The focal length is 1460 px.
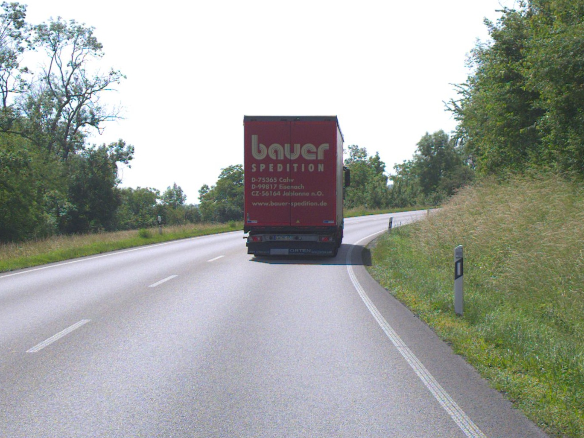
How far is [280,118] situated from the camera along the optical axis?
38847 mm

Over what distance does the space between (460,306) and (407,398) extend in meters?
10.2

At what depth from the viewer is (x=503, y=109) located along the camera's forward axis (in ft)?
164

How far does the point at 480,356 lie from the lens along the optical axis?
575 inches

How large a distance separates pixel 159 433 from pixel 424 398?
2669mm

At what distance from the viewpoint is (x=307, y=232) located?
42.5m

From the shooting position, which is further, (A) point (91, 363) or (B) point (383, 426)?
(A) point (91, 363)

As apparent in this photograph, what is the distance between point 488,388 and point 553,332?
5124 mm

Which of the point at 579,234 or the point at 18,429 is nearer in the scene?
the point at 18,429

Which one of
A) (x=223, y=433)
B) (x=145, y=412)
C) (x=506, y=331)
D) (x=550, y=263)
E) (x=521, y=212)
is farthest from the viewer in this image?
(x=521, y=212)

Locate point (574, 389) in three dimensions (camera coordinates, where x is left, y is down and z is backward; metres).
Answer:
(-2.33, 1.40, -12.15)

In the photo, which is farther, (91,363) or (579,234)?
(579,234)

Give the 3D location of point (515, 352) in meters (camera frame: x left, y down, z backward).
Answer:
(-2.38, 1.41, -15.60)

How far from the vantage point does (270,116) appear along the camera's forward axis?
3909 centimetres

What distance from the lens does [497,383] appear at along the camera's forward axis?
41.4 ft

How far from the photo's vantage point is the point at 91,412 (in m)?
10.8

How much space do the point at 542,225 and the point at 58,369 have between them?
52.0ft

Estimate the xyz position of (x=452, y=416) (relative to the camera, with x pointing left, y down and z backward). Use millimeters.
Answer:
(-1179, 1440, -10760)

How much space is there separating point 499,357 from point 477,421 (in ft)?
14.7

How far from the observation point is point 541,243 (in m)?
23.7

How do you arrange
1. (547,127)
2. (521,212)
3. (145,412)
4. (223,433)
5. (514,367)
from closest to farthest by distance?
(223,433) < (145,412) < (514,367) < (521,212) < (547,127)

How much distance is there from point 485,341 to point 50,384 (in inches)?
226

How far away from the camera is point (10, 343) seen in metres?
16.3
